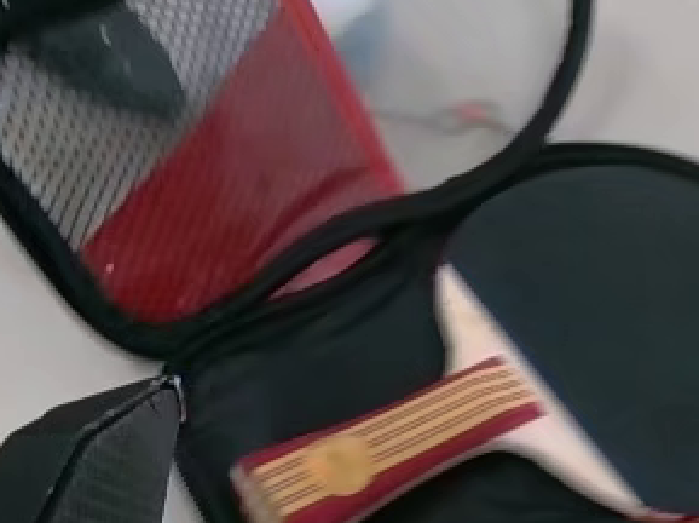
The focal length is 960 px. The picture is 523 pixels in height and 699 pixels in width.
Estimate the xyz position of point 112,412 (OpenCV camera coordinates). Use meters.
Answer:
(-0.021, 0.014, 0.086)

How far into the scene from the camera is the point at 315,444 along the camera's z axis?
0.894 feet

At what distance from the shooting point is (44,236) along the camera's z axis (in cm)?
29.6

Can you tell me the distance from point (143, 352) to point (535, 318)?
135mm

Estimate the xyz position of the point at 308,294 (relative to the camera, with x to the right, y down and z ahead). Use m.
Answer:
(-0.014, 0.011, 0.325)

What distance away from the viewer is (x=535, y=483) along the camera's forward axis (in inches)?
11.65

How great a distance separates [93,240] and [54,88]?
0.048 meters

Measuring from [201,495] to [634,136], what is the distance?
0.249 meters

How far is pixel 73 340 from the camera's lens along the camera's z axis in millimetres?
301

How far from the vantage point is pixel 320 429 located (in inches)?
11.13

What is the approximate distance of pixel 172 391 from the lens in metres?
0.101

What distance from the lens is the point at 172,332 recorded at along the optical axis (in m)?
0.304

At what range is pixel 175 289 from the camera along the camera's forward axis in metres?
0.311

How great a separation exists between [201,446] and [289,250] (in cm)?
7.7

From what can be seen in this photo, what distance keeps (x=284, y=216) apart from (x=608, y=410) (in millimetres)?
128

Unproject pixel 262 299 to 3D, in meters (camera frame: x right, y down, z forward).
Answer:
(-0.028, 0.013, 0.318)

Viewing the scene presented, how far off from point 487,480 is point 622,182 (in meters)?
0.148

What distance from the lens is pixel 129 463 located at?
0.287 feet
